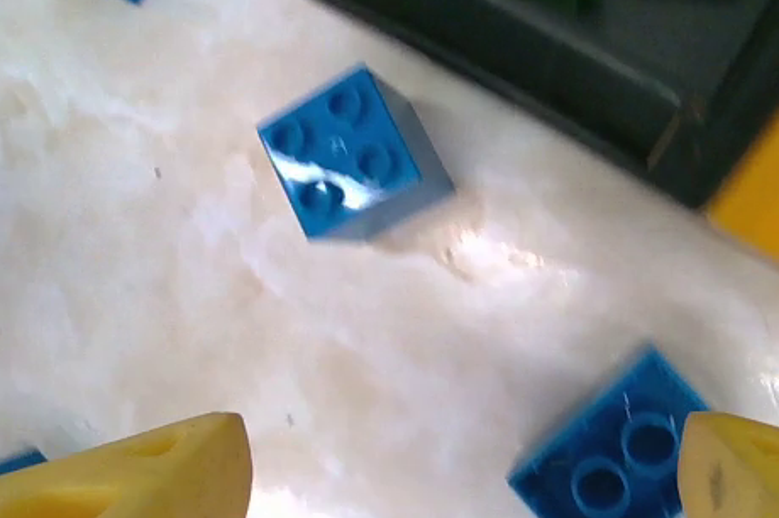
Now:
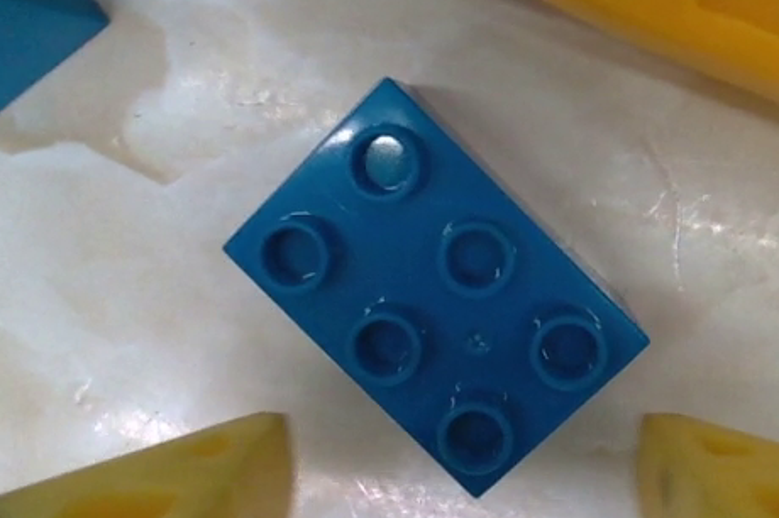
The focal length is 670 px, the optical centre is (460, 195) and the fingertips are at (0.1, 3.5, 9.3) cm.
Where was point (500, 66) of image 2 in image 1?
[675, 243]
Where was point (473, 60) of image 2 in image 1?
[660, 236]
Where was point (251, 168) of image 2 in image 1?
[521, 281]
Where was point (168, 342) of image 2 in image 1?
[461, 378]
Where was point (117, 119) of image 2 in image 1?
[450, 242]
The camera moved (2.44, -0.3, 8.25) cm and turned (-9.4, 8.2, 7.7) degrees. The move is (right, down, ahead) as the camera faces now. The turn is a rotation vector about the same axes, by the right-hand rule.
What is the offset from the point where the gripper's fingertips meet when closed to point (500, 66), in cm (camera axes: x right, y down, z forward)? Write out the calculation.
Same point in image 1: (675, 243)
Lens distortion: small
Without the rotation = (675, 243) rotated by (9.4, -8.2, -7.7) degrees = (571, 111)
Shift in x = 571 - 500 = 71 px
Pixels from centre = 571 - 460 = 111 px
Depth = (focal length × move right - pixels from centre × move ahead) / shift = (670 × 2.44 - 111 × 8.25) / 71 = (1634.8 - 915.75) / 71 = 719.05 / 71 = 10.1 cm
Right of the camera = (x - centre x) × depth / focal length = (500 - 460) × 10.1 / 670 = 0.6 cm
Down from the camera = (y - centre y) × depth / focal length = (66 - 195) × 10.1 / 670 = -1.9 cm
From the fingertips = (right, down, depth) - fingertips = (0.6, -1.9, 10.1) - (0.1, 3.5, 9.3) = (0.5, -5.4, 0.8) cm
If I closed now, would that point be between the fingertips? no
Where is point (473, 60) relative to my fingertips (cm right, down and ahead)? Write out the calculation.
Same point in image 1: (660, 236)
Lens distortion: small
Without the rotation = (660, 236) rotated by (9.4, -8.2, -7.7) degrees = (556, 106)
Shift in x = 556 - 473 = 83 px
Pixels from centre = 556 - 460 = 96 px
Depth = (focal length × move right - pixels from centre × move ahead) / shift = (670 × 2.44 - 96 × 8.25) / 83 = (1634.8 - 792) / 83 = 842.8 / 83 = 10.2 cm
Right of the camera = (x - centre x) × depth / focal length = (473 - 460) × 10.2 / 670 = 0.2 cm
Down from the camera = (y - centre y) × depth / focal length = (60 - 195) × 10.2 / 670 = -2.1 cm
From the fingertips = (right, down, depth) - fingertips = (0.2, -2.1, 10.2) - (0.1, 3.5, 9.3) = (0.1, -5.6, 0.9) cm
If I closed now, would that point be between the fingertips? no
